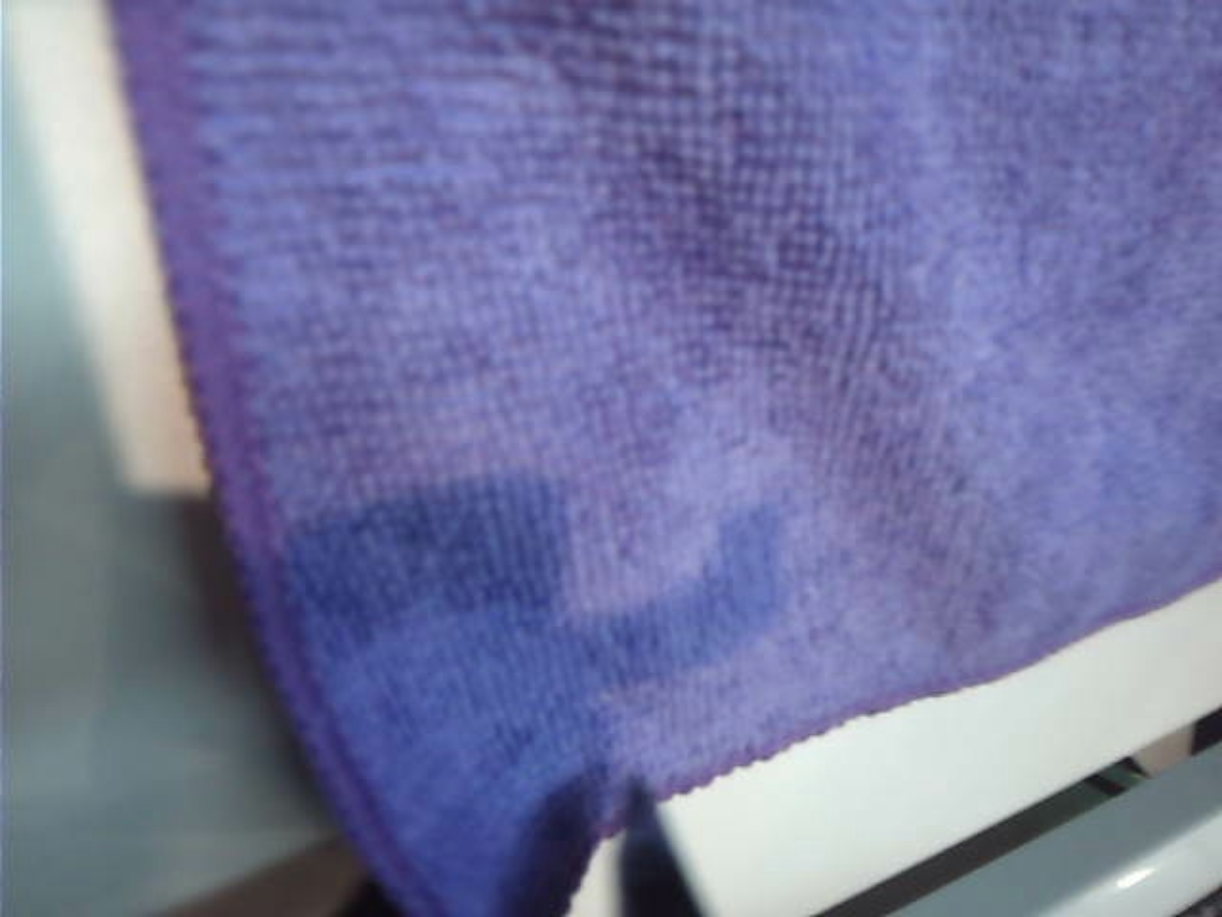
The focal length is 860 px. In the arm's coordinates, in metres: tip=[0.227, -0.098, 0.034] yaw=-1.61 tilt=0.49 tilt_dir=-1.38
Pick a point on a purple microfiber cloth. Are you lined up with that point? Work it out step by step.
Purple microfiber cloth: pixel (701, 383)
Where the gripper would land: (520, 768)
Gap right in the picture ~ 0.021 m
Gap up in the picture ~ 0.044 m
Picture right, in the arm's axes = (cos(yaw), sin(yaw)) = (cos(-1.61), sin(-1.61)) = (-0.039, -0.999)
Picture up, in the arm's axes = (-sin(yaw), cos(yaw)) = (0.999, -0.039)
Move = gap right * picture right + gap up * picture up = 0.021 * (-0.039, -0.999) + 0.044 * (0.999, -0.039) = (0.043, -0.023) m
Goal = tip + move = (0.227, -0.098) + (0.043, -0.023) = (0.270, -0.121) m
Distance to move = sqrt(0.043**2 + (-0.023)**2) = 0.049 m
Lined up (within 0.02 m)? 0.049 >= 0.02, so no
